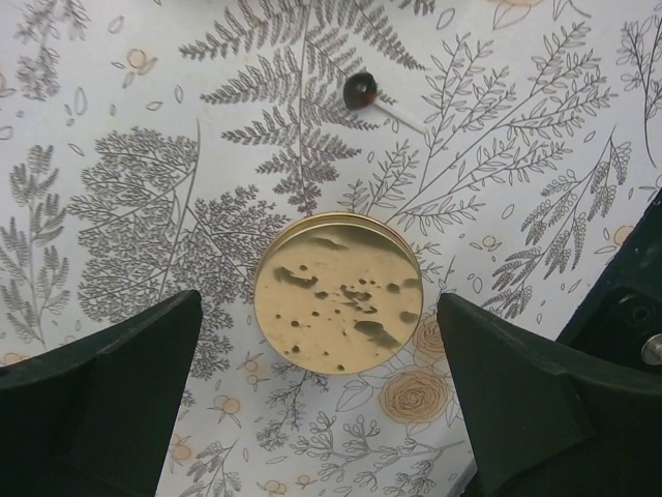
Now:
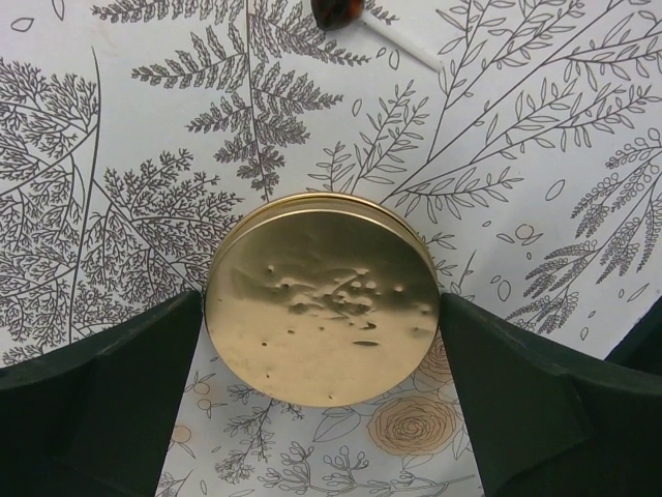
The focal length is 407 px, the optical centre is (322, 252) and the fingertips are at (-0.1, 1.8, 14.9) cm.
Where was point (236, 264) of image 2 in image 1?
[277, 263]
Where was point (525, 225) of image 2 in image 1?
[489, 236]
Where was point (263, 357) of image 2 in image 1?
[293, 333]
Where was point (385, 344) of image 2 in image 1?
[383, 324]
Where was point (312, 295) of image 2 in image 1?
[332, 286]
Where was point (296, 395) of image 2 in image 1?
[315, 364]
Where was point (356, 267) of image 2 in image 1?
[364, 265]
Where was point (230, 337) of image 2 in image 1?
[270, 317]
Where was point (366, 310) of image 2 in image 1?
[370, 297]
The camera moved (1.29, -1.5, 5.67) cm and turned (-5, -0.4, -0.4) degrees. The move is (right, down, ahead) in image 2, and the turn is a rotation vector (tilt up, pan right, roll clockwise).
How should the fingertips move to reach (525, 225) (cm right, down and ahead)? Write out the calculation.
Same point in image 1: (489, 236)
Lens distortion: small
Corrected for the turn = (489, 236) rotated by (5, 0.4, 0.4) degrees = (494, 201)
Parallax in x = 494 - 525 = -31 px
Pixels from centre = 494 - 322 = 172 px
Depth = (focal length * move right - pixels from centre * move ahead) / parallax = (407 * 1.29 - 172 * 5.67) / (-31) = (525.03 - 975.24) / (-31) = -450.21 / (-31) = 14.5 cm
Right of the camera = (x - centre x) * depth / focal length = (525 - 322) * 14.5 / 407 = 7.2 cm
Down from the camera = (y - centre y) * depth / focal length = (225 - 252) * 14.5 / 407 = -1.0 cm
Offset = (right, down, depth) - fingertips = (7.2, -1.0, 14.5) - (-0.1, 1.8, 14.9) = (7.3, -2.8, -0.4) cm
Between the fingers? no
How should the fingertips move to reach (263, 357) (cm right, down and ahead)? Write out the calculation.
Same point in image 1: (293, 333)
Lens distortion: small
Corrected for the turn = (293, 333) rotated by (5, 0.4, 0.4) degrees = (296, 296)
Parallax in y = 296 - 357 = -61 px
Pixels from centre = 296 - 252 = 44 px
Depth = (focal length * move down - pixels from centre * move ahead) / parallax = (407 * (-1.5) - 44 * 5.67) / (-61) = (-610.5 - 249.48) / (-61) = -859.98 / (-61) = 14.1 cm
Right of the camera = (x - centre x) * depth / focal length = (263 - 322) * 14.1 / 407 = -2.0 cm
Down from the camera = (y - centre y) * depth / focal length = (357 - 252) * 14.1 / 407 = 3.6 cm
Offset = (right, down, depth) - fingertips = (-2.0, 3.6, 14.1) - (-0.1, 1.8, 14.9) = (-1.9, 1.8, -0.8) cm
Between the fingers? yes
